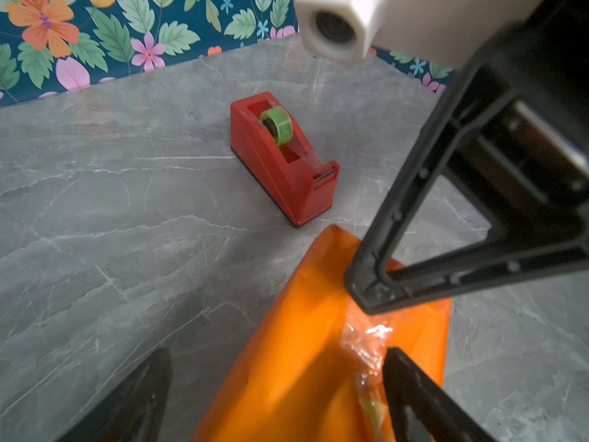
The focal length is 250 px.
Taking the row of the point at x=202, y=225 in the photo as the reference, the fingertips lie below it.
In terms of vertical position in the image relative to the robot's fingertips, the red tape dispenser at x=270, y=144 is further up.
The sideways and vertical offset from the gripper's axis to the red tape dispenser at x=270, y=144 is 14 millimeters to the left and 28 millimeters up.
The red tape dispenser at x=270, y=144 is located 225 millimeters from the end effector's fingertips.
